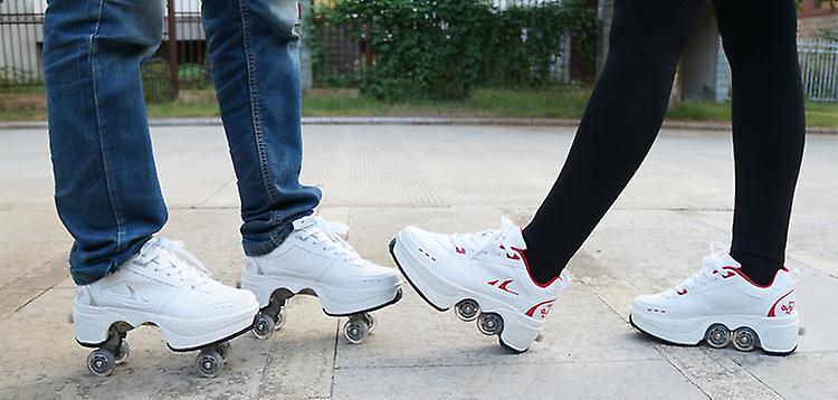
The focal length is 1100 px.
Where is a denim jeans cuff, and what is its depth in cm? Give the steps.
Location: (269, 241)
Edge pixels: (245, 254), (293, 226)
Size in pixels = sqrt((293 - 245)^2 + (254 - 226)^2) = 56 px
Physical size ≈ 9.1 cm
Depth = focal length * physical size / size in pixels = 1100 * 9.1 / 56 = 178.8 cm
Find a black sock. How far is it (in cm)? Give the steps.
Location: (756, 267)
Edge pixels: (731, 255), (774, 275)
Size in pixels = sqrt((774 - 731)^2 + (275 - 255)^2) = 47 px
Physical size ≈ 7.9 cm
Depth = focal length * physical size / size in pixels = 1100 * 7.9 / 47 = 184.9 cm
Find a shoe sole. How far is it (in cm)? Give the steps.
Location: (142, 318)
Edge pixels: (73, 321), (247, 330)
Size in pixels = sqrt((247 - 73)^2 + (330 - 321)^2) = 174 px
Physical size ≈ 26.4 cm
Depth = focal length * physical size / size in pixels = 1100 * 26.4 / 174 = 166.9 cm
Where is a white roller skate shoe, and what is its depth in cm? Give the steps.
Location: (160, 305)
Edge pixels: (73, 310), (256, 305)
Size in pixels = sqrt((256 - 73)^2 + (310 - 305)^2) = 183 px
Physical size ≈ 27.7 cm
Depth = focal length * physical size / size in pixels = 1100 * 27.7 / 183 = 166.5 cm
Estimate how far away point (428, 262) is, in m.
1.773
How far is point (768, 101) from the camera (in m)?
1.779
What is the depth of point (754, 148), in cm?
179.6
